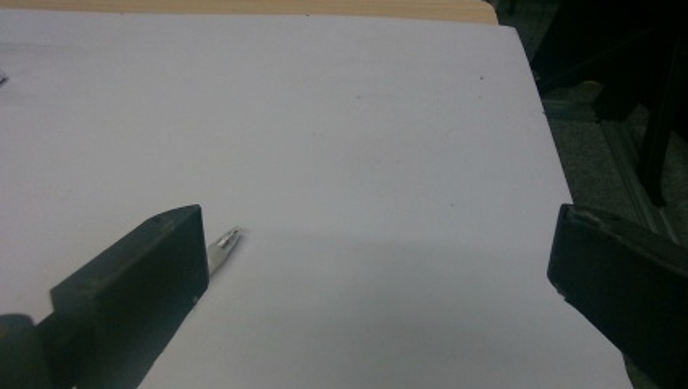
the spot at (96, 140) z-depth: 10 in
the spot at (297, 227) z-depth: 8 in
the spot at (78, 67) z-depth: 12 in
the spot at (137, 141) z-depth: 10 in
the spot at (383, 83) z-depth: 11 in
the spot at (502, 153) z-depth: 9 in
